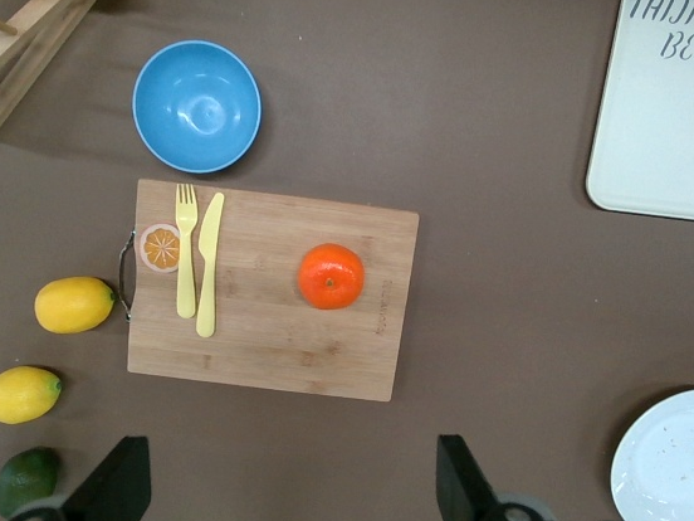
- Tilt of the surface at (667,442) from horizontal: 2°
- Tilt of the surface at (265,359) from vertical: 89°
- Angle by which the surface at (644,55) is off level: 0°
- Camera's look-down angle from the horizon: 80°
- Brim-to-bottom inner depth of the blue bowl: 4.1 cm
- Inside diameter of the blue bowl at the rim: 12.3 cm
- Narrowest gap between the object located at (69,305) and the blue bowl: 15.8 cm
